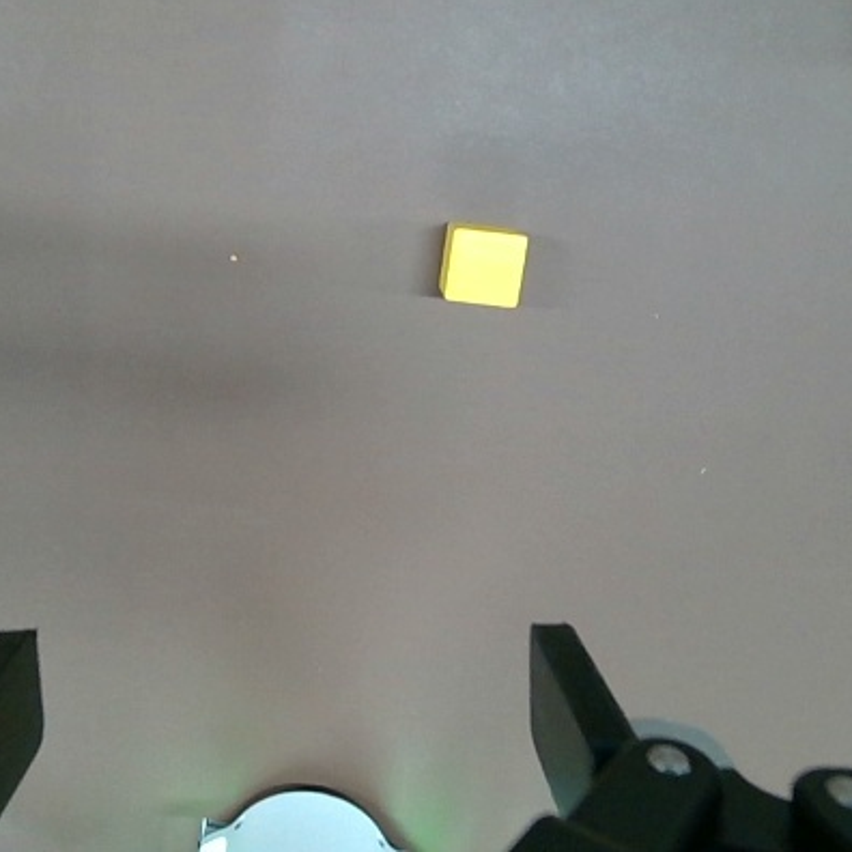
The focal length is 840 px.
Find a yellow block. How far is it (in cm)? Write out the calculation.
Position in the image: (487, 265)
Endpoints: (440, 260), (523, 271)
Size in pixels = sqrt((523 - 440)^2 + (271 - 260)^2) = 84 px
Physical size: about 5.6 cm
Depth = focal length * physical size / size in pixels = 840 * 5.6 / 84 = 56.0 cm
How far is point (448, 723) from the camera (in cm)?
69.8
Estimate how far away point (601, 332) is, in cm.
61.0
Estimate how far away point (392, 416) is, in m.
0.633
